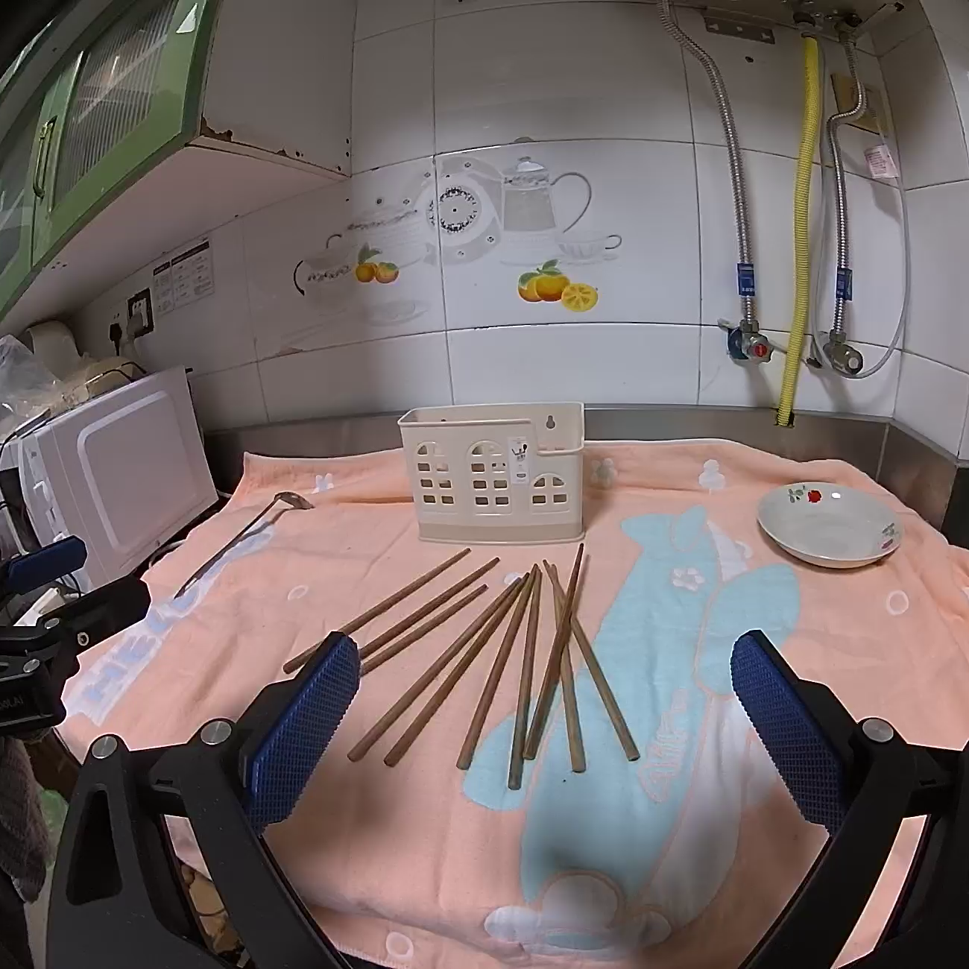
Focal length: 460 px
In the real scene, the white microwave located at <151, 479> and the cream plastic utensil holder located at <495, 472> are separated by 52.2 centimeters, point to point.
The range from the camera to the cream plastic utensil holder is 47.6 centimeters.
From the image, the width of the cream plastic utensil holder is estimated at 18.8 centimeters.
